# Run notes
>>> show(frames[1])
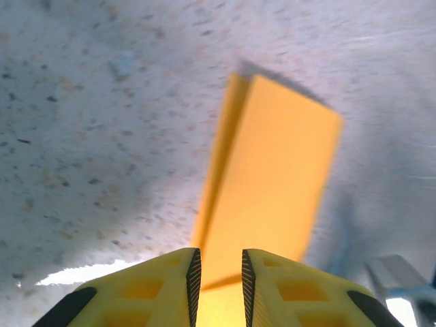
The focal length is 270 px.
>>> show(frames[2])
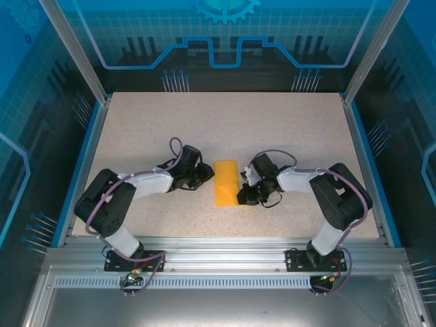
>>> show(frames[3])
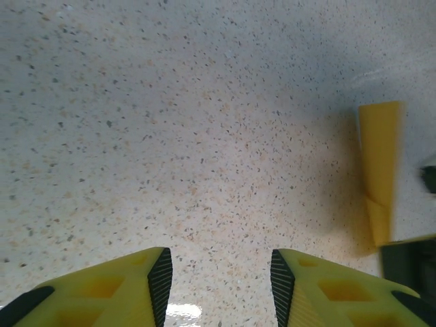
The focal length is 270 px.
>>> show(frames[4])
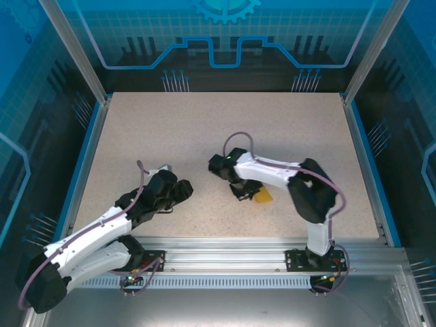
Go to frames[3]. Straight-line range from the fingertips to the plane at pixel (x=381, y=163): 27 cm.
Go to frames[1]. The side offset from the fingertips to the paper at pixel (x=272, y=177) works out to 3 cm right.
